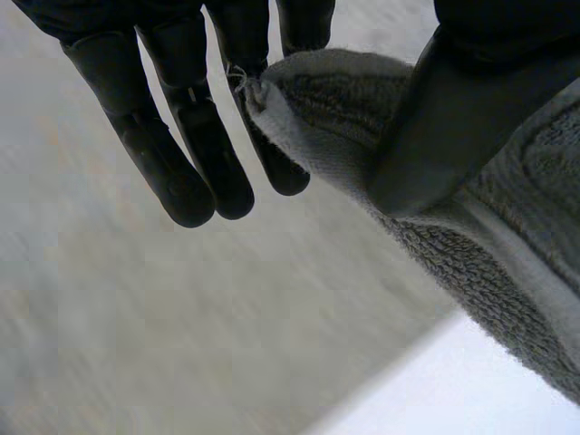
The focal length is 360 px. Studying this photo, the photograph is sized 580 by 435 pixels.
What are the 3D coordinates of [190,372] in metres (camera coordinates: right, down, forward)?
(-0.148, 0.226, 0.525)

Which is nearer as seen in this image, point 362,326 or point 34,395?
point 34,395

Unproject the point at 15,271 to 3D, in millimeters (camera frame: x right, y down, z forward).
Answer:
(-382, 71, 490)

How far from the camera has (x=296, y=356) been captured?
0.573 meters

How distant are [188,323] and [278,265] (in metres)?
0.168

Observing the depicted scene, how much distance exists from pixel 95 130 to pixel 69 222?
152mm

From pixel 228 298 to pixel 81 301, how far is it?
0.690 feet

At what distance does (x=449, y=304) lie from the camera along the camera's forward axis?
67.3 centimetres

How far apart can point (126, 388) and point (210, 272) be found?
198mm

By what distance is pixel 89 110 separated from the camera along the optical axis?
0.561m

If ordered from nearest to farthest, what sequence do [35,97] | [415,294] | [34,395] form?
[34,395] → [35,97] → [415,294]

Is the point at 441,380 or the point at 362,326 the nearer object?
the point at 441,380

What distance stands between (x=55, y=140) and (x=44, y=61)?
13.5 cm

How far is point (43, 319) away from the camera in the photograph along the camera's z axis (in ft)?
1.599

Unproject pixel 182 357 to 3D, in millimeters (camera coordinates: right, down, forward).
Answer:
(-161, 204, 526)

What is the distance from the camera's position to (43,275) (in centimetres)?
49.8

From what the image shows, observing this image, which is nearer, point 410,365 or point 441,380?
point 441,380

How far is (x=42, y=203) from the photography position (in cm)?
51.6

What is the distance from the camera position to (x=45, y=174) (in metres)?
0.525

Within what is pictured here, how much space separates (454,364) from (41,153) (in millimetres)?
681

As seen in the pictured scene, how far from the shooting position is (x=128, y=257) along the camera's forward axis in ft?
1.753

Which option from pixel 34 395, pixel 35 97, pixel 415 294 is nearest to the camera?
pixel 34 395

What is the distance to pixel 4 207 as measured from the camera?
0.502 metres
